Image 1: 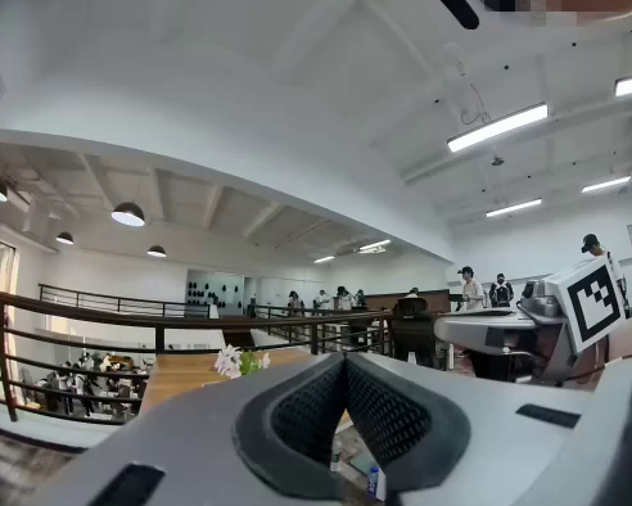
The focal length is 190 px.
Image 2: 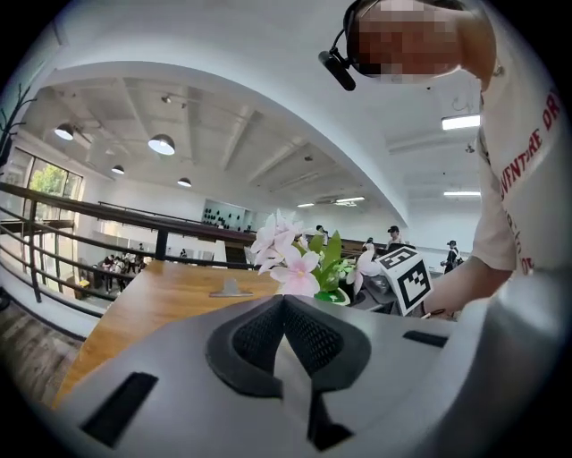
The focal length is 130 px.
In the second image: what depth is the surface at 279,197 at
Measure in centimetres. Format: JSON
{"estimate_cm": 637}
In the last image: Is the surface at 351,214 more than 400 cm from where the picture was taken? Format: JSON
{"estimate": true}
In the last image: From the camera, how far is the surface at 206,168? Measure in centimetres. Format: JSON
{"estimate_cm": 517}
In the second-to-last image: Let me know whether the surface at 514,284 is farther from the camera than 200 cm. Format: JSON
{"estimate": true}
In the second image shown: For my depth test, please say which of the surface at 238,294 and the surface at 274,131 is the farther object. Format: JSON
{"estimate": "surface at 274,131"}
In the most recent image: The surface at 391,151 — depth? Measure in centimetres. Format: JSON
{"estimate_cm": 240}
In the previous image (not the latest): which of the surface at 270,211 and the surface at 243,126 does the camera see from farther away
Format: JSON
{"estimate": "surface at 270,211"}
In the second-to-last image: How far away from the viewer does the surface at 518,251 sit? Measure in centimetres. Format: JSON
{"estimate_cm": 335}
